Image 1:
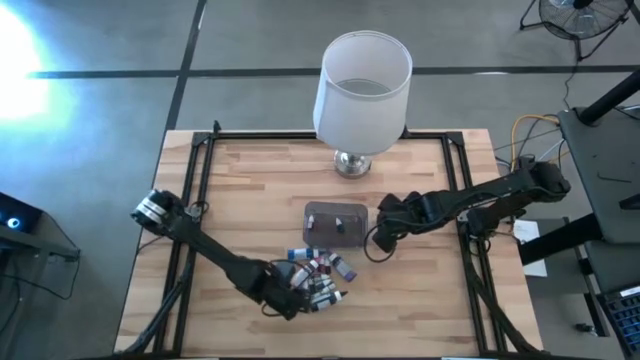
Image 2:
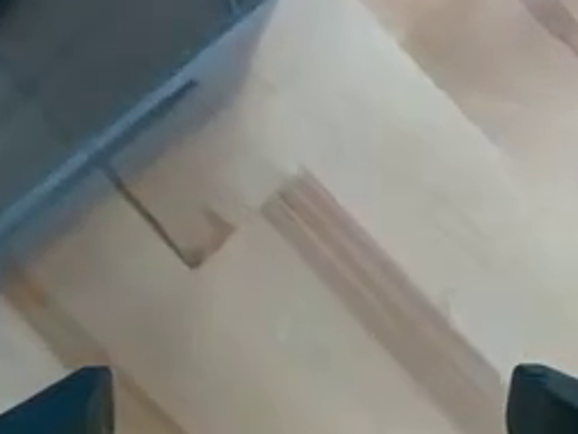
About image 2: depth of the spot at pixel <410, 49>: 22 cm
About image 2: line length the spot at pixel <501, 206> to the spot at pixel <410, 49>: 5 cm
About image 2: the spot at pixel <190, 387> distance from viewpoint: 21 cm
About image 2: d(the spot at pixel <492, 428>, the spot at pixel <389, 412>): 3 cm
